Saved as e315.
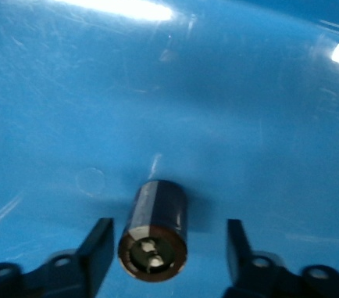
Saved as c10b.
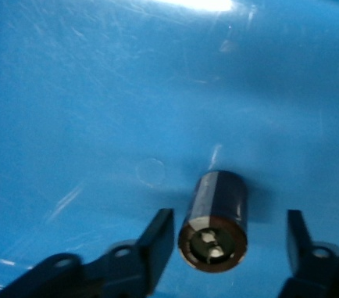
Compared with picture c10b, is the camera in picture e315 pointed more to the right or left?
right
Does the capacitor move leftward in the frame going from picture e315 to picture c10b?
no
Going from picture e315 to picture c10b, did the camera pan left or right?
left
